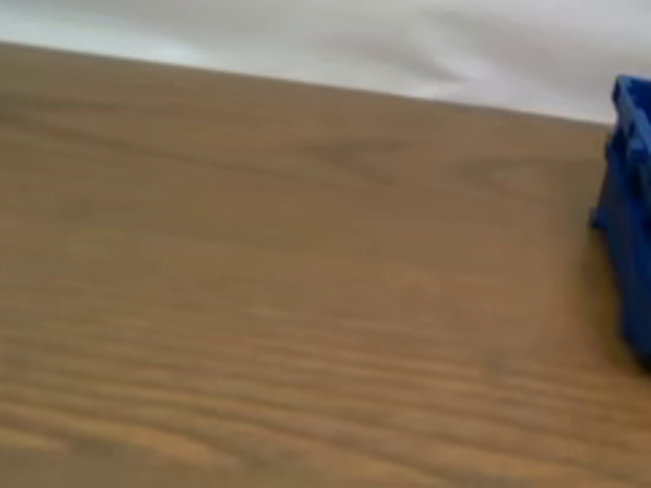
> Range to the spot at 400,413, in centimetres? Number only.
35.1
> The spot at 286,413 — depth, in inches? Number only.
13.7
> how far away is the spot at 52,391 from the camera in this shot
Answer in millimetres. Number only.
353
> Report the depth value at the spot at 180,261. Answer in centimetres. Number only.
43.0
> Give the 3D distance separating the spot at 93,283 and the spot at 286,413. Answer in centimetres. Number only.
11.8
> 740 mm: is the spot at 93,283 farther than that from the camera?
No.
